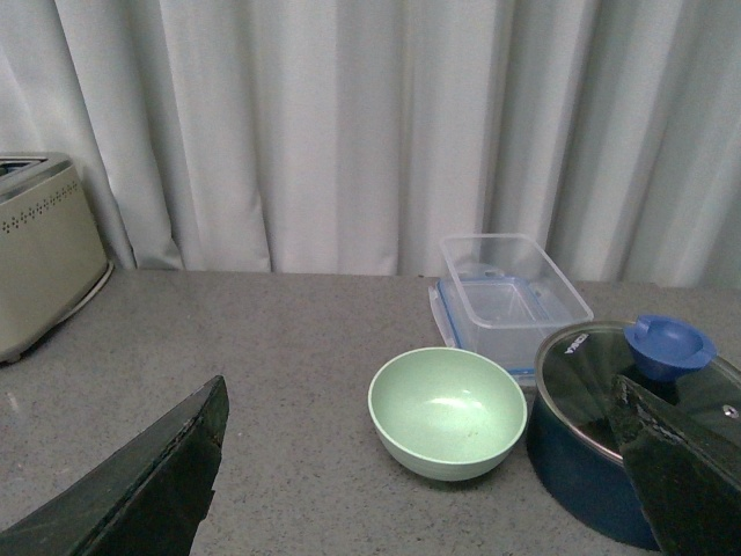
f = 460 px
> Quick check: width of the blue bowl seen at x=669, y=348 (cm)?
5.1 cm.
> Quick check: width of the green bowl seen at x=448, y=410 (cm)?
12.7 cm.
> Report the depth value at the green bowl seen at x=448, y=410. I need it in cm.
44.1 cm.
